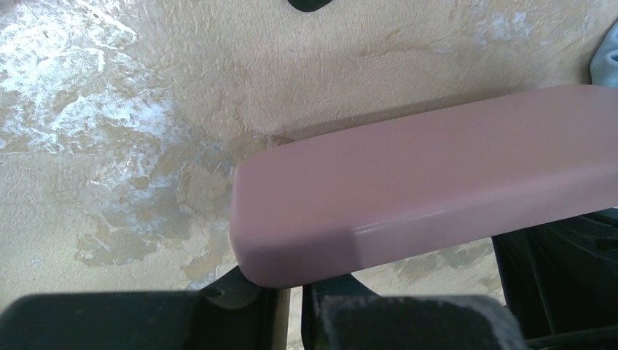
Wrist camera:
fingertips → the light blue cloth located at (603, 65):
6.5 in.
